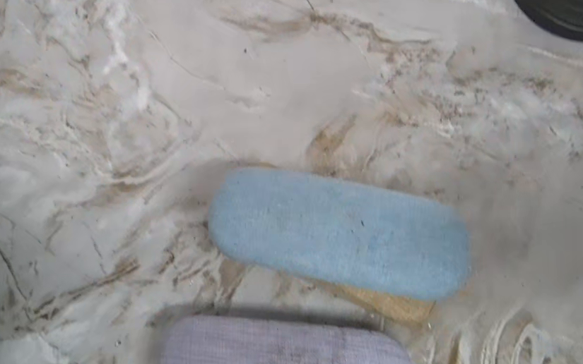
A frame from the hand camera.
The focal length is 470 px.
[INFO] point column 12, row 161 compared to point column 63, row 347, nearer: point column 63, row 347
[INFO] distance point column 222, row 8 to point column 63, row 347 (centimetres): 30.3
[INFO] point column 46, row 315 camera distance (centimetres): 29.8
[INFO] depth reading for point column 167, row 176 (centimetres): 36.1
